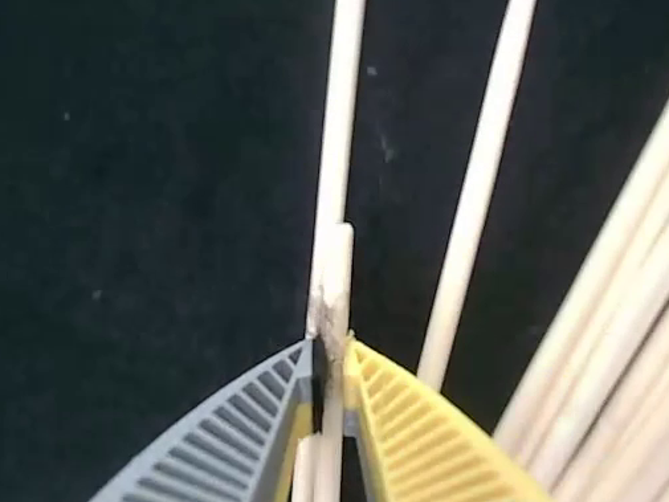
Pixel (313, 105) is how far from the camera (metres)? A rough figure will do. 0.12m.
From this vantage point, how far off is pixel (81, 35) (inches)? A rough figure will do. 5in.
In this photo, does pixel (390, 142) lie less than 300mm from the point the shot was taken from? Yes.
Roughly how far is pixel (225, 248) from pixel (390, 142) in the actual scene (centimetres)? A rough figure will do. 4cm.
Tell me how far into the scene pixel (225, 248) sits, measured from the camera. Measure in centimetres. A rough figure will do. 13cm.
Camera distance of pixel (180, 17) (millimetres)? 117mm.
